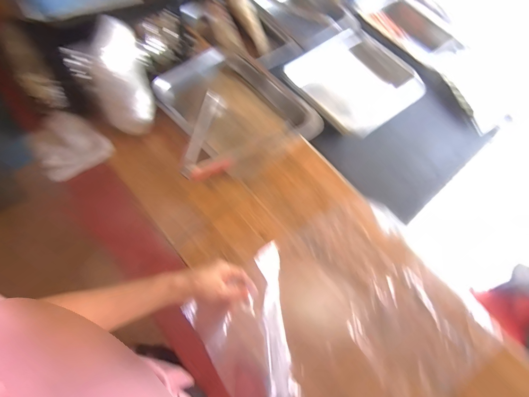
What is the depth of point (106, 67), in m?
0.602
